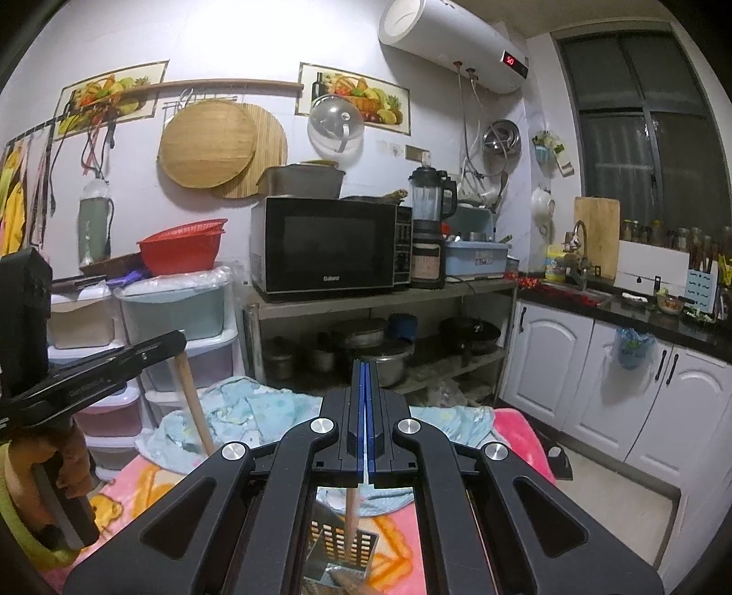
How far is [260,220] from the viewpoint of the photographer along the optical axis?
0.732 m

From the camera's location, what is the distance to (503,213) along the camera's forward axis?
149.5 centimetres

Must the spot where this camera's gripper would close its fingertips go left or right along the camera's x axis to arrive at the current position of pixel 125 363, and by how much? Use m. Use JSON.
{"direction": "left", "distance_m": 0.148}

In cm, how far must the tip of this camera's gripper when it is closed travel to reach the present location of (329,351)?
92.4

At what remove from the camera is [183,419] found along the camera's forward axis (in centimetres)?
48.2

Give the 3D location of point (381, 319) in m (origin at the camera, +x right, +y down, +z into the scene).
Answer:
(0.073, 0.078, 1.141)

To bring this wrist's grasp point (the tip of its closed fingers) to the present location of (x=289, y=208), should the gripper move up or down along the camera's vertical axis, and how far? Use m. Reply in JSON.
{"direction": "up", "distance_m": 0.274}

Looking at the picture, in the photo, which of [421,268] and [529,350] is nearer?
[421,268]

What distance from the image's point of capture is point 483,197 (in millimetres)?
1229

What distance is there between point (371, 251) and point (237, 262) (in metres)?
0.511

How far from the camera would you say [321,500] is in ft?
1.157

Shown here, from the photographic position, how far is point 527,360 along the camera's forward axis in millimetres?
1202

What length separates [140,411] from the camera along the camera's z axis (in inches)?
25.10

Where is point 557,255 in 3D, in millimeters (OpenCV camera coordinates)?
(1173, -274, 1396)

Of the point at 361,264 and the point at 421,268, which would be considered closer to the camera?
the point at 361,264

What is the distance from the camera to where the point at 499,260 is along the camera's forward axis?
47.00 inches

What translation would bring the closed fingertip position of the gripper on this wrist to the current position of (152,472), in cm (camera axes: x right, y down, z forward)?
(-39.4, 28.3, 20.8)

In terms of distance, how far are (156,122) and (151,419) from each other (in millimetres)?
1065

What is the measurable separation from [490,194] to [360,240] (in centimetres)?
84.9

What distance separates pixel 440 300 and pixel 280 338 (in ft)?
2.810

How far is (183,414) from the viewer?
0.495 meters

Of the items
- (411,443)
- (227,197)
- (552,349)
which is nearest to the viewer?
(411,443)

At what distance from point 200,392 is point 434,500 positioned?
0.845 meters

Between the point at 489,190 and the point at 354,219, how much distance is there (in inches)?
34.00

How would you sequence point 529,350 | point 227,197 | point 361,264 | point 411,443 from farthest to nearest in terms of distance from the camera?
1. point 529,350
2. point 227,197
3. point 361,264
4. point 411,443

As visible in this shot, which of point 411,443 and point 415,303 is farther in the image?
point 415,303

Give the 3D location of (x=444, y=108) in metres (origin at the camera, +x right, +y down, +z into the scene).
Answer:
(0.451, -1.067, 1.250)
